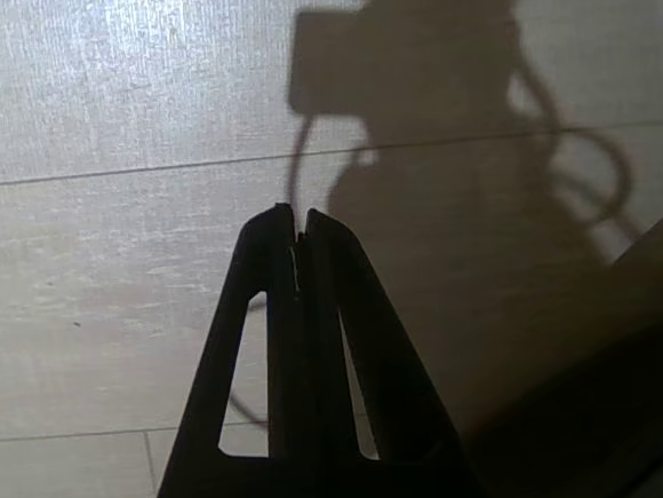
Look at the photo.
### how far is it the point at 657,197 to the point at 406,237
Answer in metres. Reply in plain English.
roughly 0.164 m

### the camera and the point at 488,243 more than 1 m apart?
no

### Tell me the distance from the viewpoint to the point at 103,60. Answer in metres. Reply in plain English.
About 0.449 m from the camera.

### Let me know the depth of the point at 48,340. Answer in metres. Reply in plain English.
Approximately 0.513 m.

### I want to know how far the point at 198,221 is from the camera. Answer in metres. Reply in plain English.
0.492 m or so.

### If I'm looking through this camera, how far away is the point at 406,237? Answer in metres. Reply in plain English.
Close to 0.511 m.

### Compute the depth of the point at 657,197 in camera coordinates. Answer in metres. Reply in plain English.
0.519 m or so.

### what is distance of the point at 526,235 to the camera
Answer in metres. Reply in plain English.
About 0.519 m.

